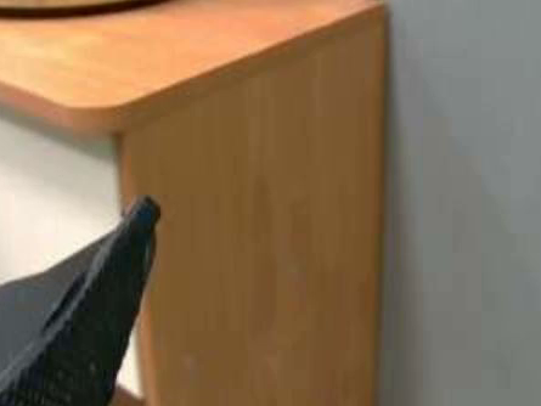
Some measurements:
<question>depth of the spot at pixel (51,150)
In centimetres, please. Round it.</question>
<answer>38 cm</answer>
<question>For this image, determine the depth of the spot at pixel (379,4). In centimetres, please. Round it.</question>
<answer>54 cm</answer>
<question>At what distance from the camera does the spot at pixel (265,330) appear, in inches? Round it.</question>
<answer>19 in</answer>
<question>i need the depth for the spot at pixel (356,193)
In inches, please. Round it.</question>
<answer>22 in</answer>
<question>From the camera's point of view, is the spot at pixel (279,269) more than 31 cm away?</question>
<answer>yes</answer>
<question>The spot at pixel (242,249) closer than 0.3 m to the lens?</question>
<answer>no</answer>
